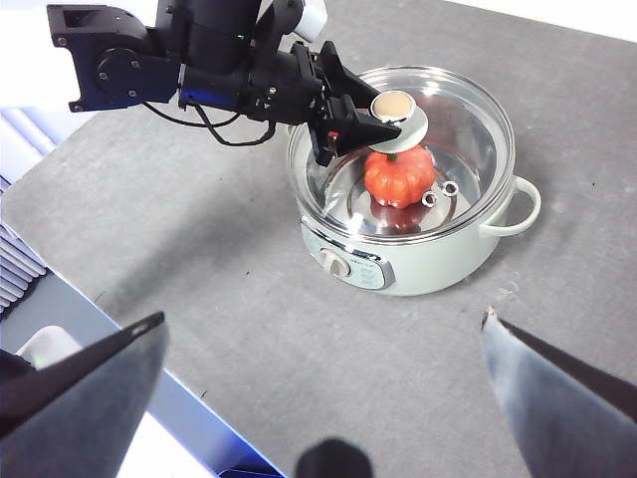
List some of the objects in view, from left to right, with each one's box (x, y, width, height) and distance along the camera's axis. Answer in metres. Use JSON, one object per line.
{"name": "white electric cooking pot", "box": [288, 67, 252, 229], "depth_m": 0.430}
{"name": "red pumpkin", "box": [364, 145, 72, 64], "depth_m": 0.506}
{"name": "small white ring", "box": [422, 190, 15, 18], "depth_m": 0.547}
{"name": "small white ring", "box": [441, 180, 18, 17], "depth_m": 0.558}

